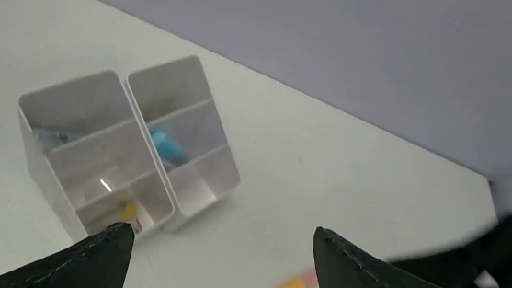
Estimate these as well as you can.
* **approach-axis distance from the jaw tips to the light blue marker near (167,144):** 204 millimeters
* **left or right from the gripper to the light blue marker near (167,144):** left
